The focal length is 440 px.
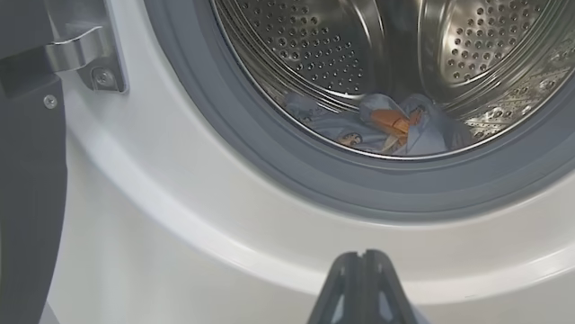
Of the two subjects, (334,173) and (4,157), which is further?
(334,173)

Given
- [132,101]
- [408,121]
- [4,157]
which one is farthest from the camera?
[408,121]

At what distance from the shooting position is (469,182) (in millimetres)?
301

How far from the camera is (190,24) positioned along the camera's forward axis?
264mm

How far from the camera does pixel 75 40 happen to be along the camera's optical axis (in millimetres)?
253

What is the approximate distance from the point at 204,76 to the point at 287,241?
139 millimetres

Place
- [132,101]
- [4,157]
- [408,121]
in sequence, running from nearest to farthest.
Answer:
[4,157] < [132,101] < [408,121]

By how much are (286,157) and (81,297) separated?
22.1cm

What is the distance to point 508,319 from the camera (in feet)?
1.117

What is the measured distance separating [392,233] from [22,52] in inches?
9.78

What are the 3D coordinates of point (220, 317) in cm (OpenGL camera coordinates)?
(-5.6, -13.2, -38.0)

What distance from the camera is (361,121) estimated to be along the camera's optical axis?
419 millimetres

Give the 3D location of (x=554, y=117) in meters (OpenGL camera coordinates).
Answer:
(0.191, 0.033, -0.288)

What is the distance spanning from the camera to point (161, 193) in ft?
1.072

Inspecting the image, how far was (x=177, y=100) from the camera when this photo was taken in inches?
11.44

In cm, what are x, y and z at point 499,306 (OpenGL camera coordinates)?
(17.5, -12.1, -33.4)

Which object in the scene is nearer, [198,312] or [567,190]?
[567,190]

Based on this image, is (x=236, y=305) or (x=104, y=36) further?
(x=236, y=305)

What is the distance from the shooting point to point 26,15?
0.726 ft

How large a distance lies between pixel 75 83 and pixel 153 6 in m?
0.068

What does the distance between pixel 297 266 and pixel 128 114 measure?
165 mm

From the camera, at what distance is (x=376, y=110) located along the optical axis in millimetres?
428

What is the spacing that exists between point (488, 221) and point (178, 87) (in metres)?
0.236
